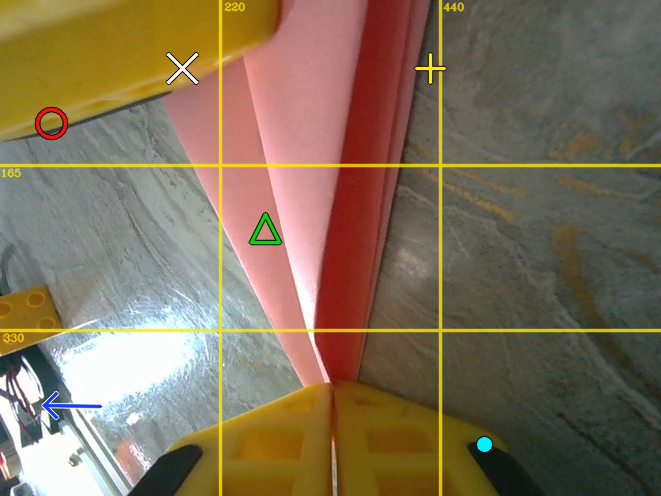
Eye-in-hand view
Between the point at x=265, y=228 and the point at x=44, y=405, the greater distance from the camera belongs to the point at x=44, y=405.
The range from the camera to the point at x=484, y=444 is 6.2 centimeters.
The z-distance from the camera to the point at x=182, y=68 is 6.6 centimeters.
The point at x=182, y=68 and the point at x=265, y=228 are 3.8 centimeters apart.
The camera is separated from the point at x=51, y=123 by 7.2 centimeters.
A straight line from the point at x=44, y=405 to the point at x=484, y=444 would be 36.2 centimeters long.
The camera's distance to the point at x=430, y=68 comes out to 6.0 centimeters.
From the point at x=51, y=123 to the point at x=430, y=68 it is 6.7 centimeters.
